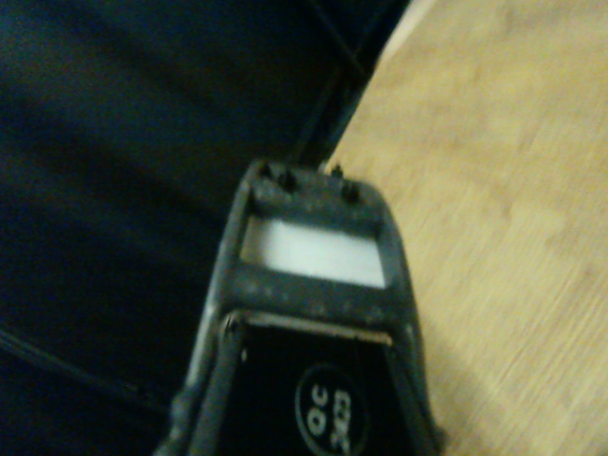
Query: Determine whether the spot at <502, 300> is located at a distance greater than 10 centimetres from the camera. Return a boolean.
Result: true
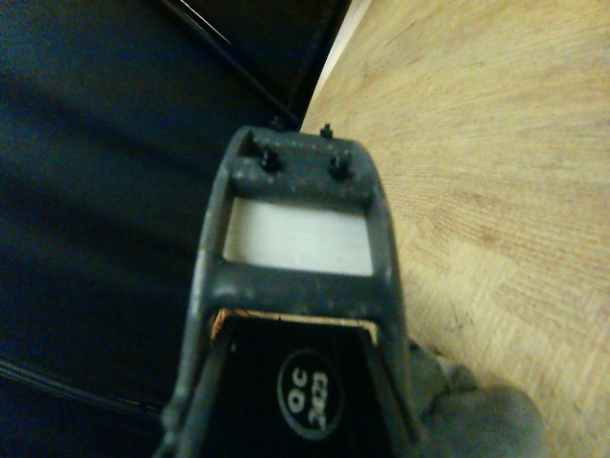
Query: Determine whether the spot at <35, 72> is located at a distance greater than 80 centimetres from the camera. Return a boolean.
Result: false
